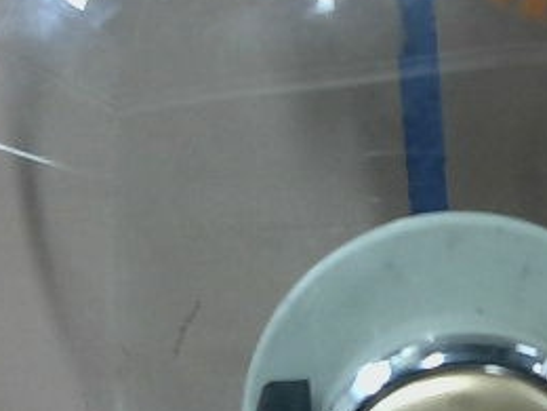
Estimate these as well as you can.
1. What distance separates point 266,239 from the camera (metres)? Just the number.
0.268
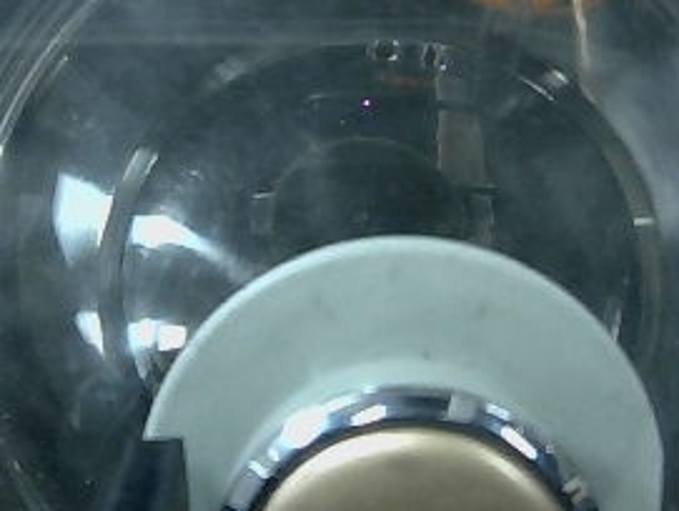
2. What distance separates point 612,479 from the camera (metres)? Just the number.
0.149
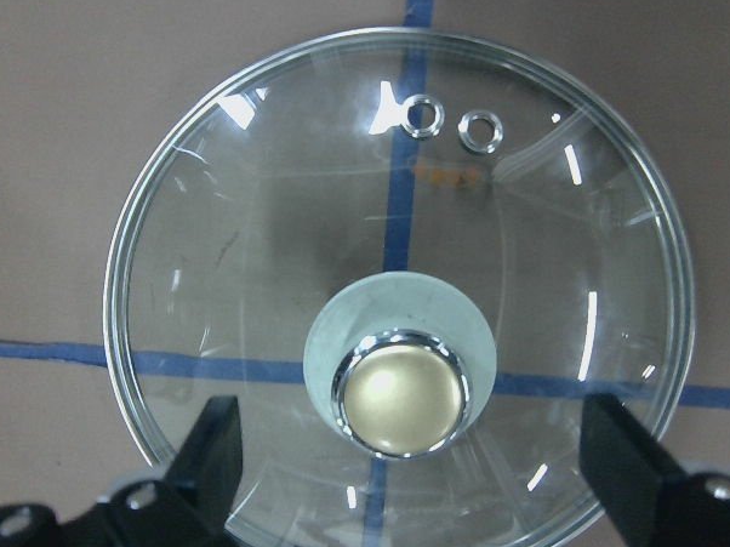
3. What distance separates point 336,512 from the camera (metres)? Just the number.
0.259
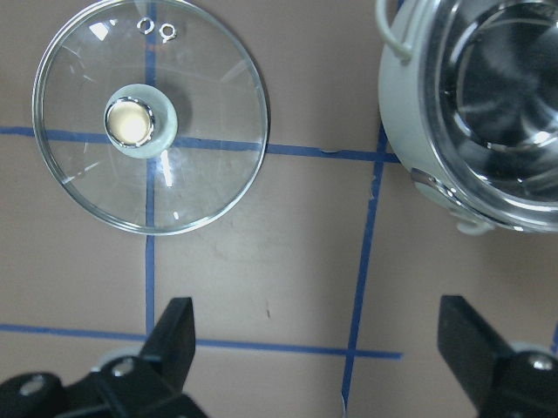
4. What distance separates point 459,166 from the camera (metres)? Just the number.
0.293
